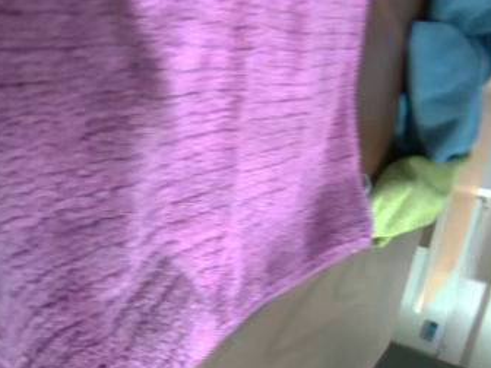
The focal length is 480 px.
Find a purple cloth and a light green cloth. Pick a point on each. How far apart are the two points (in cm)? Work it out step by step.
Purple cloth: at (76, 135), depth ≈ 12.5 cm
Light green cloth: at (414, 184), depth ≈ 42.7 cm
Gap across the image ≈ 23.9 cm
Depth gap = 42.7 − 12.5 = 30.2 cm
Straight-line distance = √(gap across the image² + depth gap²) = √(23.9² + 30.2²) = 38.5 cm
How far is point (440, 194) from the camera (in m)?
0.451
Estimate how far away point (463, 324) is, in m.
3.101
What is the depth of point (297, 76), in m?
0.226
